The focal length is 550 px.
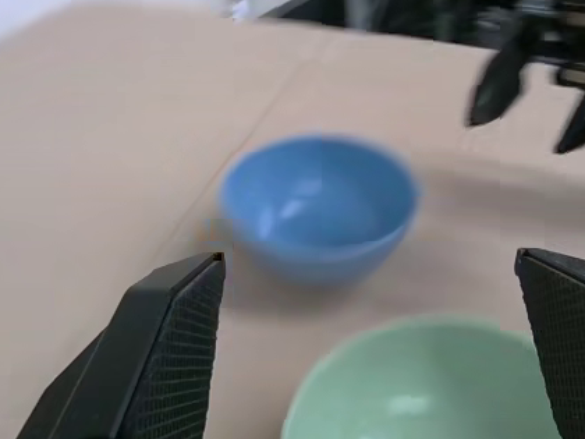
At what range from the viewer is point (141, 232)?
438 mm

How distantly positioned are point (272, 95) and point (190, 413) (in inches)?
22.16

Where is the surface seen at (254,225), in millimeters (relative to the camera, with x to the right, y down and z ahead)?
(-27, 4, 405)

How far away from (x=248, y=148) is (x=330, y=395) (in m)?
0.307

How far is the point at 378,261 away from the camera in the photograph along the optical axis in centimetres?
34.8

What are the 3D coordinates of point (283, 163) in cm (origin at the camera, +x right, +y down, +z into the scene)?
(-0.6, -4.4, 44.0)

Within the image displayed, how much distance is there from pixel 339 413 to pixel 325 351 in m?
0.067

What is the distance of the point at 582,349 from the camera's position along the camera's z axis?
77 millimetres

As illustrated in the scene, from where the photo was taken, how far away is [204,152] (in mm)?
526

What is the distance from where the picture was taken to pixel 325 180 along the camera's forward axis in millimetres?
441

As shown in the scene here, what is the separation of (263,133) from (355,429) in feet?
1.115

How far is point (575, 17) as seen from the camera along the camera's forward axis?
0.303m

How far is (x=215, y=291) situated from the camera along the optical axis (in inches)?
3.90

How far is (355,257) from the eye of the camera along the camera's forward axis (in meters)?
0.330

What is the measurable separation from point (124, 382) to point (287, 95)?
0.575 metres

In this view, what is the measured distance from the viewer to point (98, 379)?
0.064m

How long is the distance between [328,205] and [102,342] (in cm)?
36.9

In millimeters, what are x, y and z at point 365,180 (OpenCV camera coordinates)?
(56, -30, 419)
